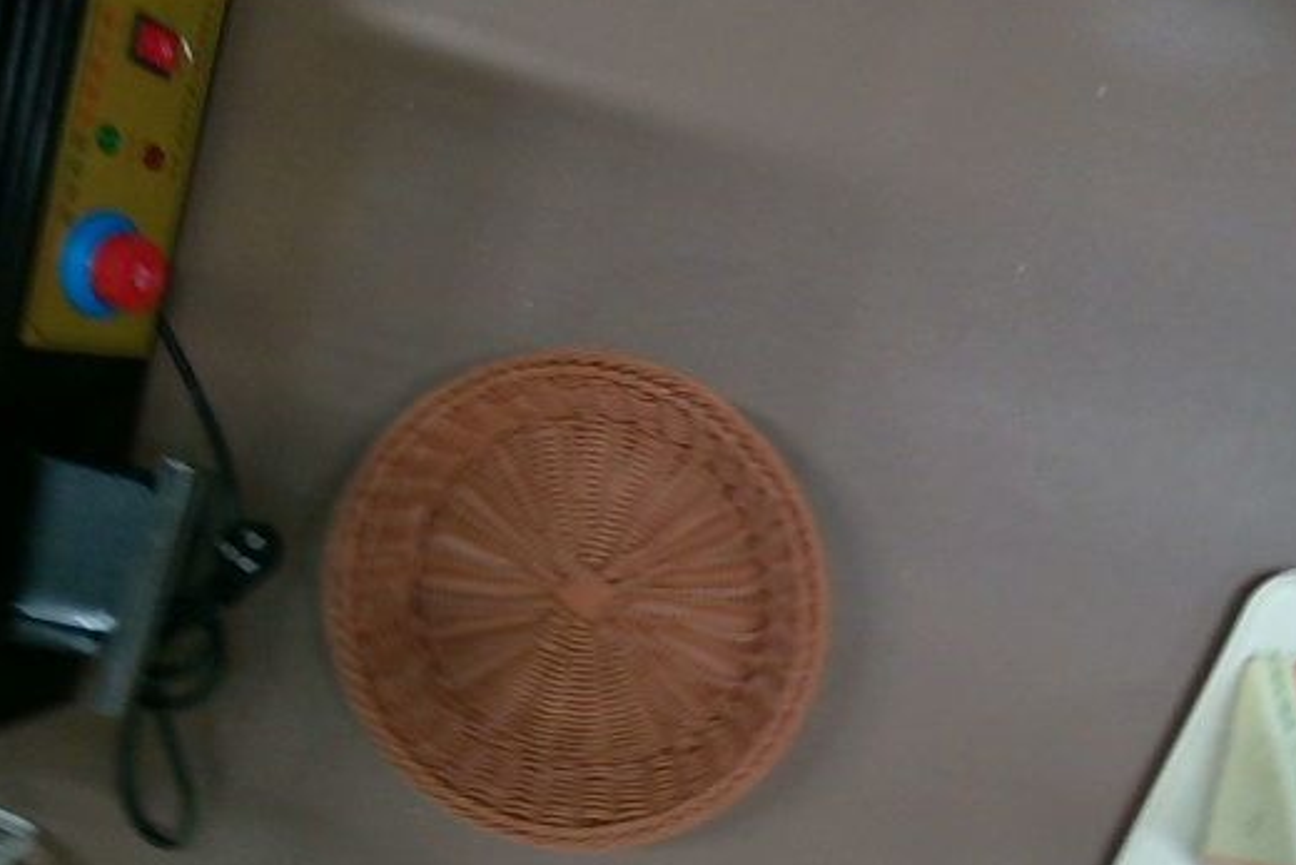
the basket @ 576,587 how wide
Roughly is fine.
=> Maybe 29 cm.
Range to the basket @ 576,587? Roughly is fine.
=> Roughly 59 cm.
